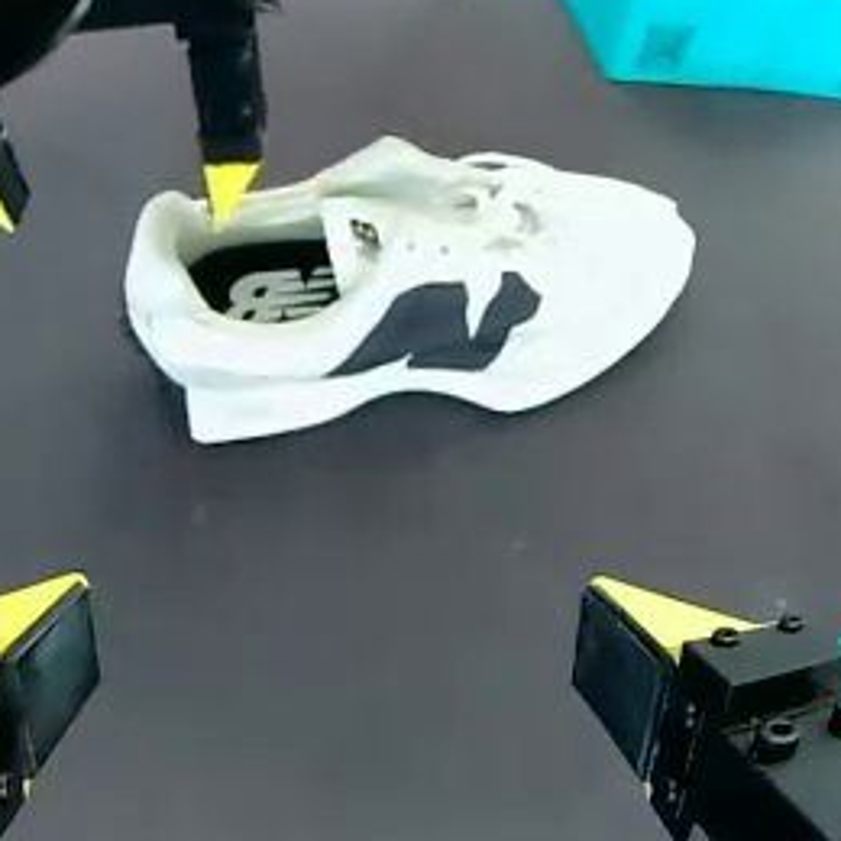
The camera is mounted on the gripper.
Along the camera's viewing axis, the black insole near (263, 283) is 32.4 centimetres out.
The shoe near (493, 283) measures 11.7 centimetres across.
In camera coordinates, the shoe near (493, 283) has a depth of 28.7 centimetres.
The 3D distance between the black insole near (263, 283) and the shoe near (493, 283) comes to 10.9 centimetres.
